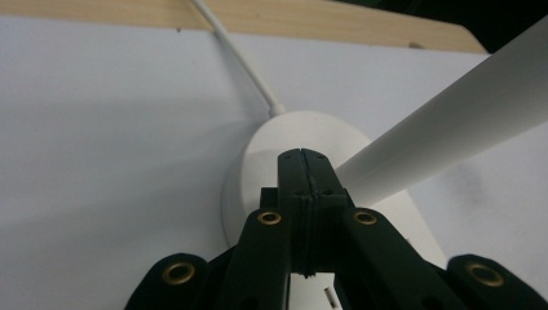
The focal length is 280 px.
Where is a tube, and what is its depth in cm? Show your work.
Position in the image: (453, 129)
Opposite edges: (440, 93), (480, 150)
Size in the image = sqrt((480 - 440)^2 + (150 - 93)^2) = 70 px
Actual size: about 2.0 cm
Distance from the camera = focal length * actual size / size in the image = 280 * 2.0 / 70 = 8.0 cm
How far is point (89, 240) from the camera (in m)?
0.110
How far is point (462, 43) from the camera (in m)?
0.484
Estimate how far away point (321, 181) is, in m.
0.083
